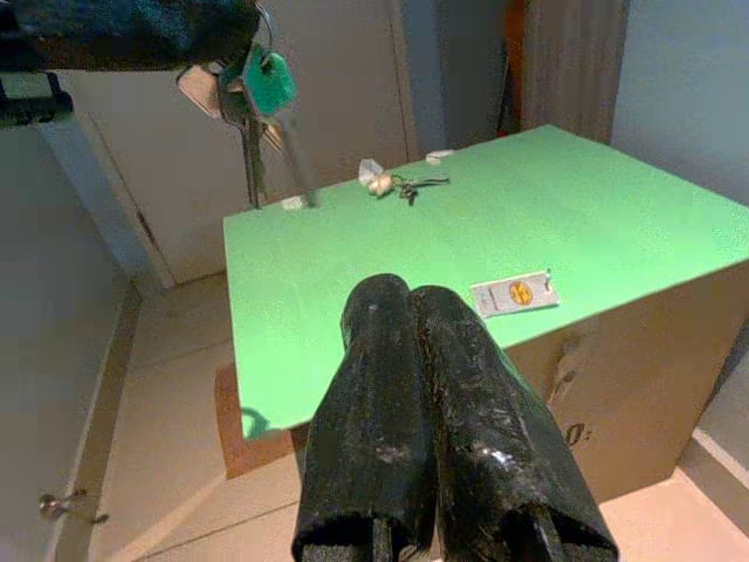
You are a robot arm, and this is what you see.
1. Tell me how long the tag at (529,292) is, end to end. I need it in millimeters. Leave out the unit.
81
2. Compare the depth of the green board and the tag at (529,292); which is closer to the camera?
tag
